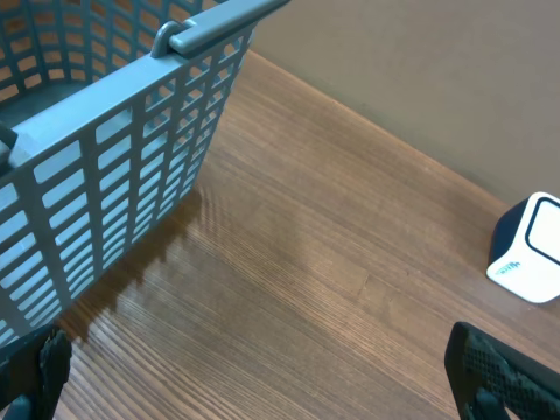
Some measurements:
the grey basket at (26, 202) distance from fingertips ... 142mm
